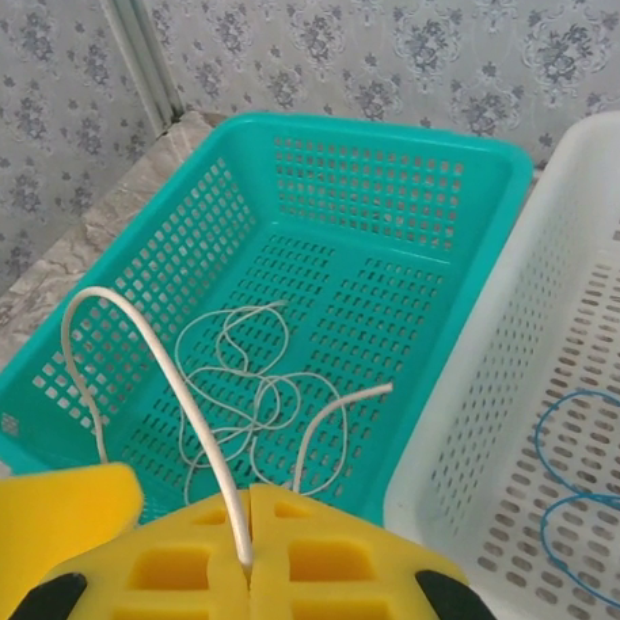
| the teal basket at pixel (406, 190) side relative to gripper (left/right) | right |
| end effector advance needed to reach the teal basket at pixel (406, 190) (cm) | 36.2 |
